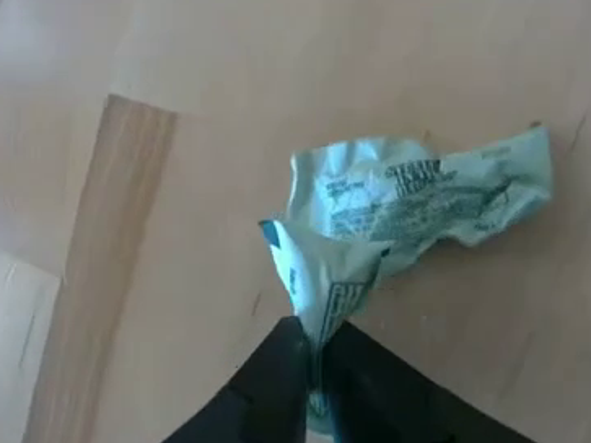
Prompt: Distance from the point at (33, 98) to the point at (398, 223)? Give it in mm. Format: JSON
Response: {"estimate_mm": 106}

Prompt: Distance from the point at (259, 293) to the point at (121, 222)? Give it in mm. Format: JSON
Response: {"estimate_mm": 42}

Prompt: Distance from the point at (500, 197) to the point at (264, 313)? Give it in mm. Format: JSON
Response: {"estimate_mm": 57}

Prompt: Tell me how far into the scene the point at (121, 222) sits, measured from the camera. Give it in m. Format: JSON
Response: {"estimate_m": 0.136}

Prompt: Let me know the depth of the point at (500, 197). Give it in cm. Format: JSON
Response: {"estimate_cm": 10.5}

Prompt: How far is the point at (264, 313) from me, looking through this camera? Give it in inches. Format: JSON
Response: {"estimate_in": 4.9}

